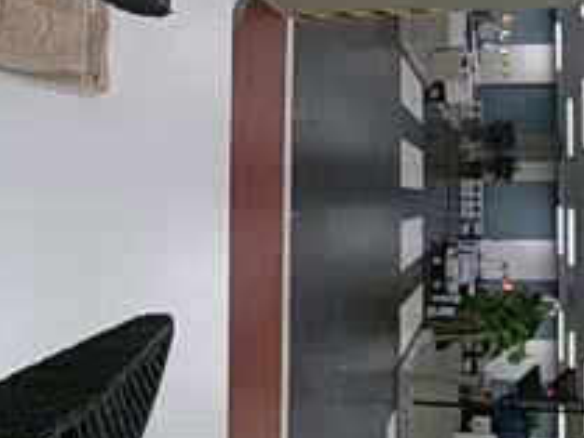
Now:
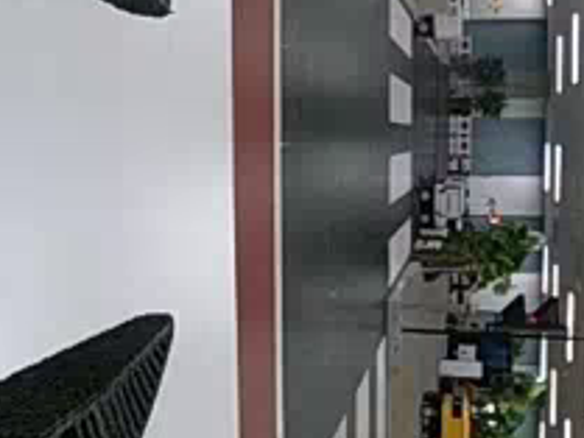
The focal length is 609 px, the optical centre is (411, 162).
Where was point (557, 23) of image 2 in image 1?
[567, 88]
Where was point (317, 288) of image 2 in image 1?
[325, 358]
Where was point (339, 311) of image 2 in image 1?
[348, 384]
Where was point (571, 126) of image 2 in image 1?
[583, 190]
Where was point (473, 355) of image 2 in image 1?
[488, 427]
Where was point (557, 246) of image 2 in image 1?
[573, 313]
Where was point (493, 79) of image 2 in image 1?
[504, 143]
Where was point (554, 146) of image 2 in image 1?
[567, 209]
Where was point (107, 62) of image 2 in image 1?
[91, 181]
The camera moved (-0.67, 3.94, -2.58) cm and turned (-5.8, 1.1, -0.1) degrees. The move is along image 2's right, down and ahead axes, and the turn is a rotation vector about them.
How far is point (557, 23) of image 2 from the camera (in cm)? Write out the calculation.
Match in image 1: (567, 88)
Lens distortion: small
With the camera's turn undone = (567, 88) rotated by (5.8, -1.1, 0.1) degrees = (557, 25)
Shift in y = 25 - 23 = 2 px, too small to triangulate
Depth ≈ 895.5 cm
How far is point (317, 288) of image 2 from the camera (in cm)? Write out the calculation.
Match in image 1: (325, 358)
Lens distortion: small
With the camera's turn undone = (325, 358) rotated by (5.8, -1.1, 0.1) degrees = (315, 292)
Shift in y = 292 - 288 = 4 px, too small to triangulate
Depth ≈ 386.2 cm
